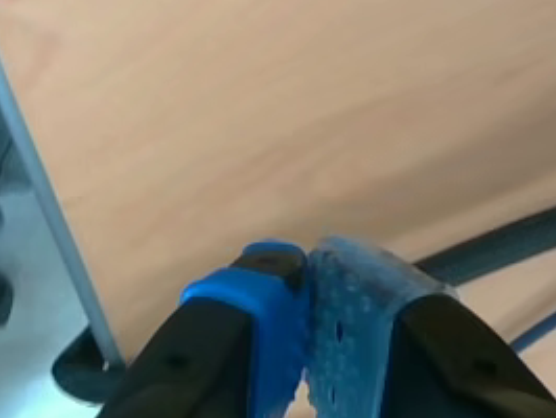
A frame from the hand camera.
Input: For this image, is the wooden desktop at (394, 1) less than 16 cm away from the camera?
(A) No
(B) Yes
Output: A
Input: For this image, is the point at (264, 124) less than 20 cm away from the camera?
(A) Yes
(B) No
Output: B
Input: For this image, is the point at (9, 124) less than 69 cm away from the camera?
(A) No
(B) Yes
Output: B
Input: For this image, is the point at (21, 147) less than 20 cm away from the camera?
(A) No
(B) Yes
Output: A
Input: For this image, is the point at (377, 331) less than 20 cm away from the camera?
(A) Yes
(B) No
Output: A
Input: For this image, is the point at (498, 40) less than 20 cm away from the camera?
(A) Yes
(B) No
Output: B
